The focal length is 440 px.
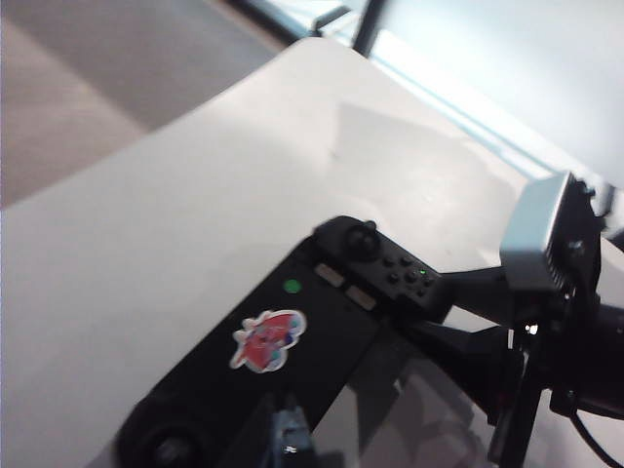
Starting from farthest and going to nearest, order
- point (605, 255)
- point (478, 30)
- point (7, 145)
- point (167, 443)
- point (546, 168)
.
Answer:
point (546, 168)
point (478, 30)
point (7, 145)
point (605, 255)
point (167, 443)

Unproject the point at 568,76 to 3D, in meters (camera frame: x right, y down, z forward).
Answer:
(0.658, -0.421, 1.178)

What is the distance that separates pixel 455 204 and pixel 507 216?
0.057m

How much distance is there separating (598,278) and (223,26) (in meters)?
1.707

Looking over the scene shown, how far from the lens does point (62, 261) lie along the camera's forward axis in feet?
0.912

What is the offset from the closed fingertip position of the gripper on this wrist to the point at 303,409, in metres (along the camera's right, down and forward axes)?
(0.000, 0.058, 0.151)

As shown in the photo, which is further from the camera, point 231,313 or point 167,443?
point 231,313

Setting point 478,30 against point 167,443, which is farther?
point 478,30

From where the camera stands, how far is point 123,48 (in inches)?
56.30

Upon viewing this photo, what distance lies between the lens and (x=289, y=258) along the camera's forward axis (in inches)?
11.70

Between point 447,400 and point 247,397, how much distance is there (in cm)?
14.6

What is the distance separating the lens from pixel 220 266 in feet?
1.019

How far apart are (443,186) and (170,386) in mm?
309

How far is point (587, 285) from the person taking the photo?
0.751 feet

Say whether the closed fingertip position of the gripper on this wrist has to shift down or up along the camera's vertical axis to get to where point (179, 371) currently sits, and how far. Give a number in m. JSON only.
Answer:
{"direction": "down", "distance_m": 0.035}

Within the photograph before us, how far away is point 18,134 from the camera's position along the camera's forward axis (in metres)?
1.136

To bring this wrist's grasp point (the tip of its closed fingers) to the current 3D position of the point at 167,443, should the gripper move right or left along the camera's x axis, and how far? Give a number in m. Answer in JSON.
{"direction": "left", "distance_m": 0.063}

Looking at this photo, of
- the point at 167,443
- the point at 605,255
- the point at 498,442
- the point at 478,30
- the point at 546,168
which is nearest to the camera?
the point at 167,443

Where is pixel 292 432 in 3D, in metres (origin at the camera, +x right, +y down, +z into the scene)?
(-0.005, 0.039, 0.089)

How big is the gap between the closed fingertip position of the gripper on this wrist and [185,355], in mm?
165

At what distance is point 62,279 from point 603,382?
1.023 feet

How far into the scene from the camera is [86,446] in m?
0.230

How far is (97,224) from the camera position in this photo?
299 millimetres

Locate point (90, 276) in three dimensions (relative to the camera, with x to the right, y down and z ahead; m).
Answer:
(-0.144, 0.026, 0.279)

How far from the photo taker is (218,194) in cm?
34.4

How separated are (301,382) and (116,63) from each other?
4.682 feet

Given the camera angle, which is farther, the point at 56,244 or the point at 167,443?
the point at 56,244
